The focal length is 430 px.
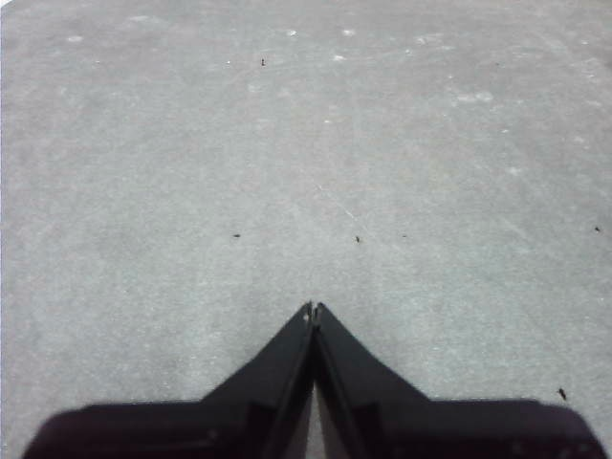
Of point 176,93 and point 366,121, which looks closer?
point 366,121

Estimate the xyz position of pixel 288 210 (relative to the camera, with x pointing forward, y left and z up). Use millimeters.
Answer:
(271, 16, 12)

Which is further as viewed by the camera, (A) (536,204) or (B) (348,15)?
(B) (348,15)

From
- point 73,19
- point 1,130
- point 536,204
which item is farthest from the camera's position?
point 73,19

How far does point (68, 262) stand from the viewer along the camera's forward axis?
9.43 inches

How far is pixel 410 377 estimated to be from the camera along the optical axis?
193 mm

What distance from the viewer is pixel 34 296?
0.222 metres

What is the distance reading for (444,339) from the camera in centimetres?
20.6

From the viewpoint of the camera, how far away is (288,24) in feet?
1.630

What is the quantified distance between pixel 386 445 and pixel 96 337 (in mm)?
191

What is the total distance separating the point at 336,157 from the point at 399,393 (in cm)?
24.6

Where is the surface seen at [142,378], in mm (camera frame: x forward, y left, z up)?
(191, 75, -65)

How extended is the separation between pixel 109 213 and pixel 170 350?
111 mm

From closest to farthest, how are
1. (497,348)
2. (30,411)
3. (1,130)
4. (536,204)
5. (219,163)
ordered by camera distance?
(30,411) < (497,348) < (536,204) < (219,163) < (1,130)

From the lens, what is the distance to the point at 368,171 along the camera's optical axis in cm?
30.1

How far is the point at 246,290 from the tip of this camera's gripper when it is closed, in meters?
0.100

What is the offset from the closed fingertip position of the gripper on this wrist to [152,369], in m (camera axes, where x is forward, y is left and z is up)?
(0.062, 0.071, -0.035)

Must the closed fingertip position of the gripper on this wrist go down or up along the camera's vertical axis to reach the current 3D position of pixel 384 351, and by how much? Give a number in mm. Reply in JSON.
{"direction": "down", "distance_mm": 30}

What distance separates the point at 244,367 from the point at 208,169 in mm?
229

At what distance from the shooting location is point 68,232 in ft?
0.838

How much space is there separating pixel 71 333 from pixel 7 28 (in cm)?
45.5

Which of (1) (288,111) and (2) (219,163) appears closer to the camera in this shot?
(2) (219,163)

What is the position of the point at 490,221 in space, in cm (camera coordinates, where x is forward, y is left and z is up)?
(26.6, -10.8, 0.5)

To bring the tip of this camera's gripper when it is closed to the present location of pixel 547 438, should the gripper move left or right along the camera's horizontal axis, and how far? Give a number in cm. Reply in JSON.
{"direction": "right", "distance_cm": 2.8}

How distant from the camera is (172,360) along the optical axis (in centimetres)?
19.7

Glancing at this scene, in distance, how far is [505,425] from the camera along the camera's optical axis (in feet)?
0.176

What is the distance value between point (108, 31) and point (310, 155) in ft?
1.055
